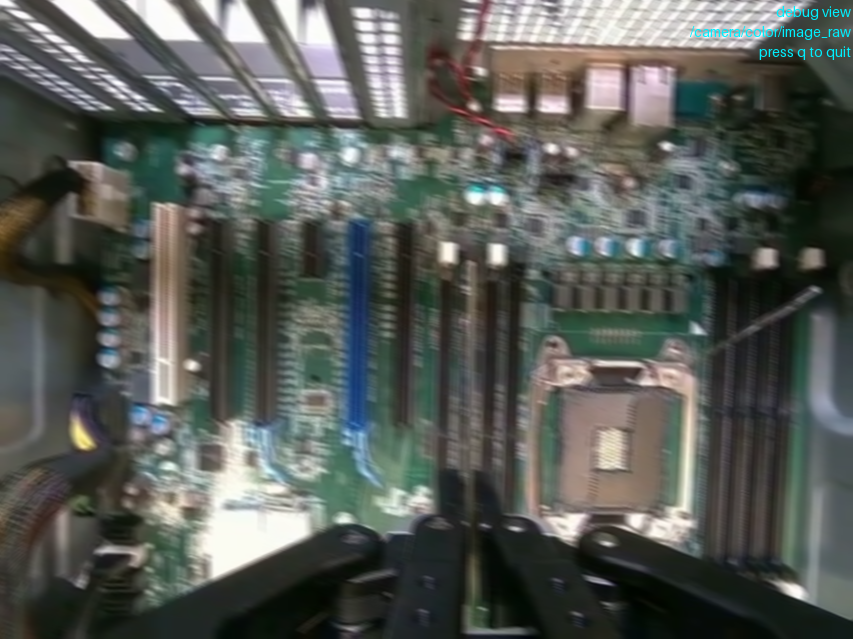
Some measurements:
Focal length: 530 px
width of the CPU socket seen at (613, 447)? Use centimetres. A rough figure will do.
8
